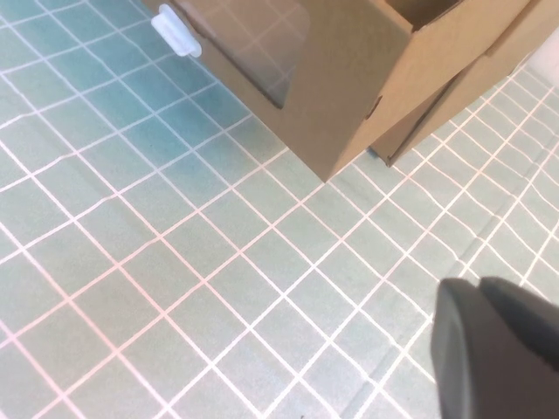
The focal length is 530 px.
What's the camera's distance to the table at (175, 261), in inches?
15.4

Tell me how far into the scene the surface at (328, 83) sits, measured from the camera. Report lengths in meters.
0.261

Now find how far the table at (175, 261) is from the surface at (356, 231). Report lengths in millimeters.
163

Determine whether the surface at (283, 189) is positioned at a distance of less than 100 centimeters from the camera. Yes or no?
yes

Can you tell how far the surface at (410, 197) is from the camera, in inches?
19.9

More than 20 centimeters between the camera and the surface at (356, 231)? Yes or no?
yes

